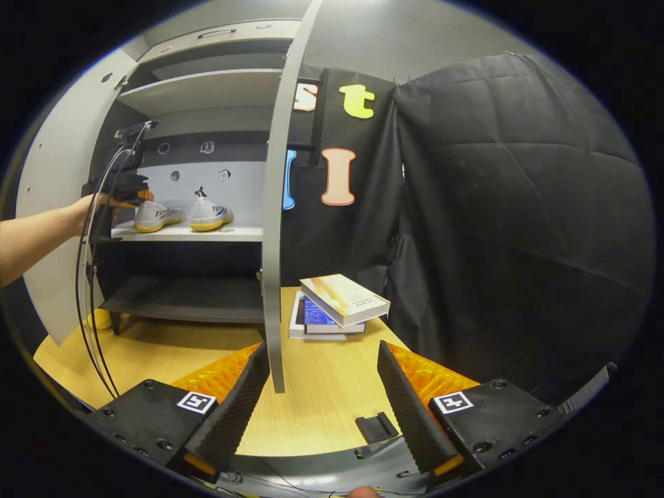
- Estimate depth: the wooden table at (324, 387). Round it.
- 0.46 m
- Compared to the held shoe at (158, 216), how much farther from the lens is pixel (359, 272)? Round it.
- 0.78 m
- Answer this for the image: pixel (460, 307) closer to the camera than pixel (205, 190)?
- no
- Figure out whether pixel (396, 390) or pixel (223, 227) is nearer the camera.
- pixel (396, 390)
